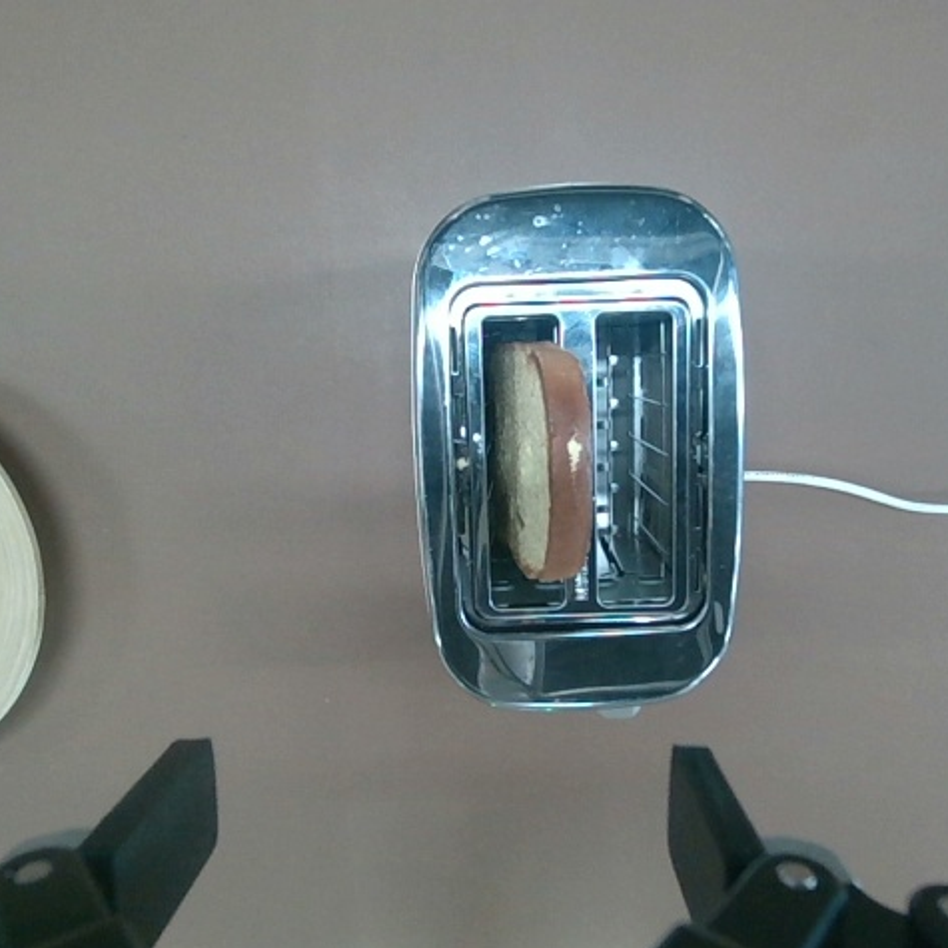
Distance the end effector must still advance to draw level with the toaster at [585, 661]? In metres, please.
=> About 0.207 metres
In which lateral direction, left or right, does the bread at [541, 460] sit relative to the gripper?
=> Right
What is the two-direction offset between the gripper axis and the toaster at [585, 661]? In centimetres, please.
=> Right 5.3 centimetres and down 5.2 centimetres
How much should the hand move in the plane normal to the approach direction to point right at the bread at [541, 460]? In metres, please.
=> Right 0.029 metres and up 0.050 metres
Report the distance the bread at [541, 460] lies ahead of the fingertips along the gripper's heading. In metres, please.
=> About 0.164 metres
